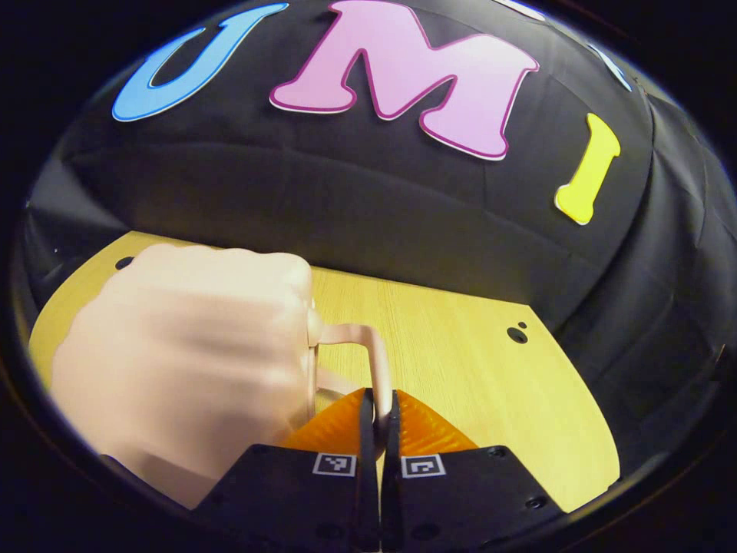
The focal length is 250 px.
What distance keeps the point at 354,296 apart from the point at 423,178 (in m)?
0.288

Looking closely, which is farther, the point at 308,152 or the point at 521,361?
the point at 521,361

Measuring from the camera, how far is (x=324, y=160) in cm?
33.7

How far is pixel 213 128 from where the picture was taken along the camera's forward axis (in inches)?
10.63

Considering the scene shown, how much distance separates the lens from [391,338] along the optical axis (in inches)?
16.66

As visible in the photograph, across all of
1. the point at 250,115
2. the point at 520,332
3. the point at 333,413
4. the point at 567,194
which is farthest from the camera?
the point at 520,332

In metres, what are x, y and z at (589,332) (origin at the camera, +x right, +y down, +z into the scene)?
(0.738, 0.213, 0.556)

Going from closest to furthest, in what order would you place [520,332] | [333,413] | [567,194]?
1. [333,413]
2. [567,194]
3. [520,332]

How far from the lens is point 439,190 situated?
1.240 ft

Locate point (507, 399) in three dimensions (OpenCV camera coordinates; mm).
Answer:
(242, 247, 334)

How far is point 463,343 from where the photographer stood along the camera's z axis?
449mm

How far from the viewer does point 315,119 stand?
0.286m

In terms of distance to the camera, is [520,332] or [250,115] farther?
[520,332]

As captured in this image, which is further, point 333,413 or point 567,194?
point 567,194

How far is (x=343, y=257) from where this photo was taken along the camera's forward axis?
1.632 ft

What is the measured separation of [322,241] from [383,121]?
10.63 inches

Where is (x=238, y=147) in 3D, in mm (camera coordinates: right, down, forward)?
(-212, -235, 304)

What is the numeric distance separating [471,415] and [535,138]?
0.550 meters

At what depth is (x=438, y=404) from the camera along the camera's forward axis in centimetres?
31.4

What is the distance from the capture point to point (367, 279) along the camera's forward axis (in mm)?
559

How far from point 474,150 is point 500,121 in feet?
0.268

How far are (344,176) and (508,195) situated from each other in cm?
29.5

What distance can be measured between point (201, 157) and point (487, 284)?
0.679 m
